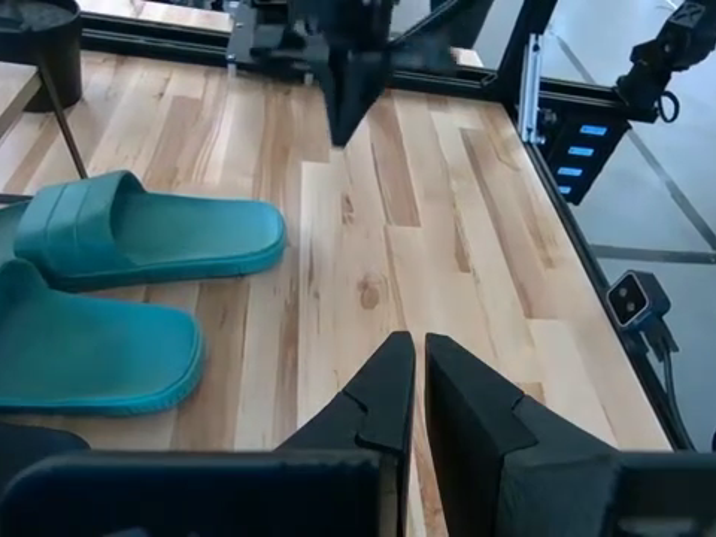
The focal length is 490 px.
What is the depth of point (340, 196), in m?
0.558
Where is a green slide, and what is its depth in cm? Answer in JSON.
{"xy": [105, 233], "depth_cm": 38.8}
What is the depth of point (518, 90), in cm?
77.0
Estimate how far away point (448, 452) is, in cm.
8.3
